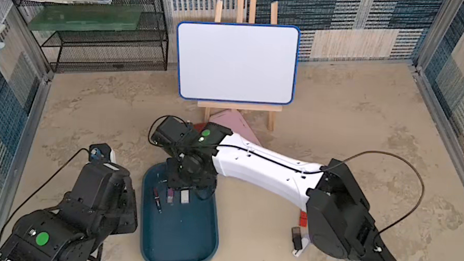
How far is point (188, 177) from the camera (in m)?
0.790
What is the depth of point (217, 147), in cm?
66.1
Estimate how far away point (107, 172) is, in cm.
52.6
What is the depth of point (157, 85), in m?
1.184
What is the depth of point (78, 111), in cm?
113.6
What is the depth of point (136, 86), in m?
1.183
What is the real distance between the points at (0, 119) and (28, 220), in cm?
65.4
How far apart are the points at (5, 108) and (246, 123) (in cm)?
64.8
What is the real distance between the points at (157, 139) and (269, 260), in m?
0.371
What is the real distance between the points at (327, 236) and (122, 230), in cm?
32.2
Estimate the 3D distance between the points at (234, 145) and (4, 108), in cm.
72.1
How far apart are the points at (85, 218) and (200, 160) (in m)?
0.218
